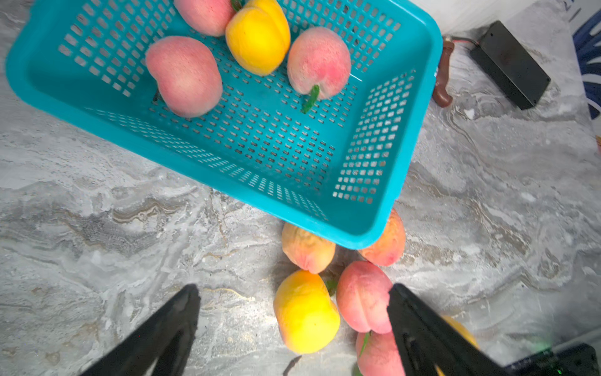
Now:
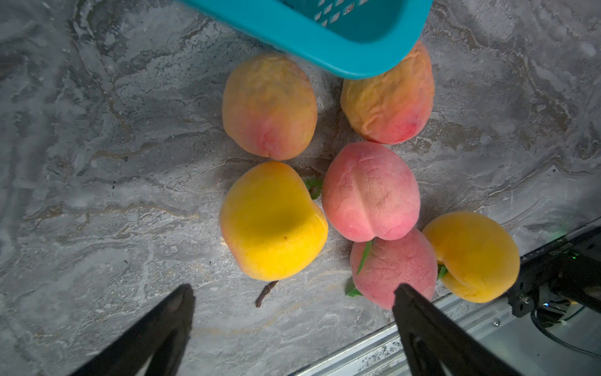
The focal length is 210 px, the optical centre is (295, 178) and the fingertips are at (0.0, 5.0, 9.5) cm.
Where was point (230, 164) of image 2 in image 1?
[278, 265]
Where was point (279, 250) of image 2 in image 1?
[310, 331]
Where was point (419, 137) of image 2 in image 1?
[405, 254]
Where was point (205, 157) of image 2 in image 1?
[264, 260]
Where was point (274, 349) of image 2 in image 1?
out of view
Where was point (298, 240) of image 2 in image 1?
[322, 325]
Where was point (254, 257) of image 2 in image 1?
[295, 334]
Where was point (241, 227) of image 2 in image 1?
[289, 313]
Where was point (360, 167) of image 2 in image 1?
[360, 281]
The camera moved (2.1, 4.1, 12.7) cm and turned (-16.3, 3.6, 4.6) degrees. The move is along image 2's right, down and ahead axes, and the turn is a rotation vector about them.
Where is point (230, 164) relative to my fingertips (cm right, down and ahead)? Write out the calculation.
In image 1: (278, 265)
Lens distortion: small
Without the rotation = (278, 265) rotated by (16.3, -3.6, -4.6) degrees = (271, 203)
Disparity in x = 271 - 230 = 41 px
Pixels from centre = 271 - 295 = -24 px
Depth = (focal length * move right - pixels from centre * move ahead) / disparity = (210 * 2.1 - (-24) * 12.7) / 41 = (441 - (-304.8)) / 41 = 745.8 / 41 = 18.2 cm
Right of the camera = (x - centre x) * depth / focal length = (230 - 295) * 18.2 / 210 = -5.6 cm
Down from the camera = (y - centre y) * depth / focal length = (164 - 178) * 18.2 / 210 = -1.2 cm
From the fingertips = (right, down, depth) - fingertips = (-5.6, -1.2, 18.2) - (0.0, 5.0, 9.5) = (-5.6, -6.2, 8.7) cm
Between the fingers? no
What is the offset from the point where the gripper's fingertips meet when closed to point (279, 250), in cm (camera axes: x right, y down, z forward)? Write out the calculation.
In image 1: (310, 331)
Lens distortion: small
Without the rotation = (310, 331) rotated by (16.3, -3.6, -4.6) degrees = (304, 252)
Disparity in x = 304 - 279 = 25 px
Pixels from centre = 304 - 295 = 9 px
Depth = (focal length * move right - pixels from centre * move ahead) / disparity = (210 * 2.1 - 9 * 12.7) / 25 = (441 - 114.3) / 25 = 326.7 / 25 = 13.1 cm
Right of the camera ≈ -1.0 cm
Down from the camera ≈ 4.2 cm
From the fingertips = (right, down, depth) - fingertips = (-1.0, 4.2, 13.1) - (0.0, 5.0, 9.5) = (-1.0, -0.8, 3.6) cm
Between the fingers? no
